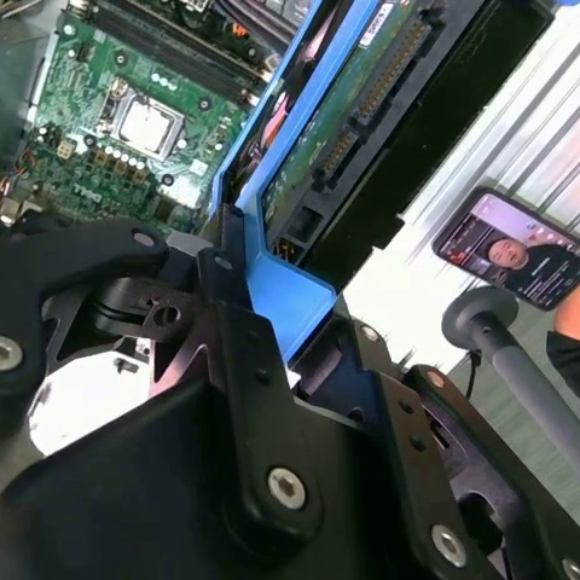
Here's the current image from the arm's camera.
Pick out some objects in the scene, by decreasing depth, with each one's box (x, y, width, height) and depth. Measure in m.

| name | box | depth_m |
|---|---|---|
| green motherboard | [10, 13, 236, 220] | 0.403 |
| green motherboard | [262, 0, 155, 230] | 0.121 |

